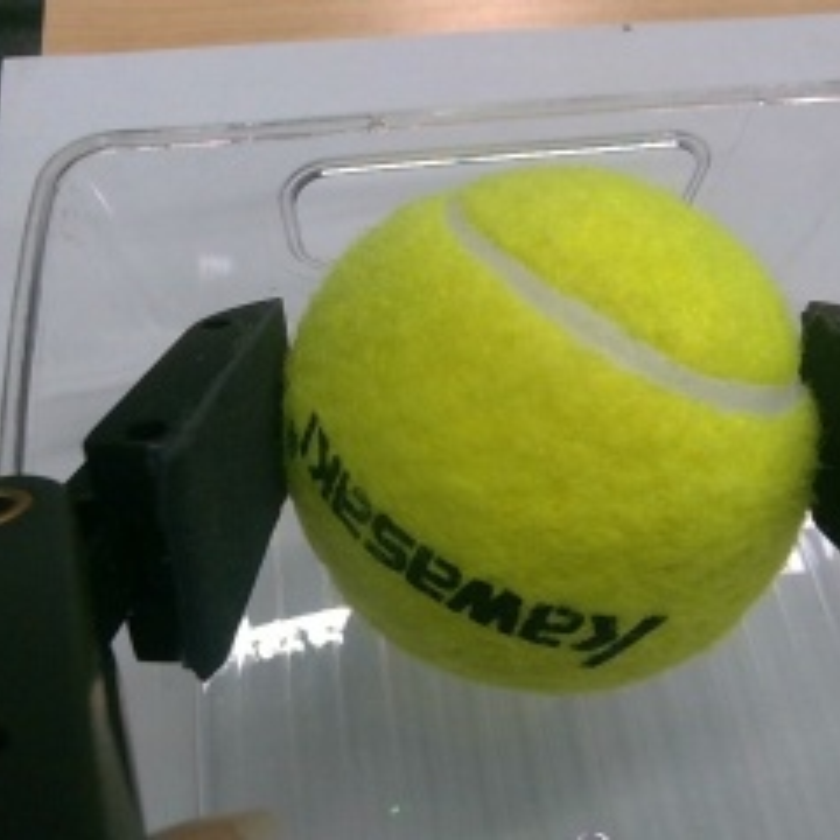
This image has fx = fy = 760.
Would a 0.12 meters slot accommodate the tennis ball at pixel [551, 421] widthwise? Write 1 for yes and 0 for no.
1

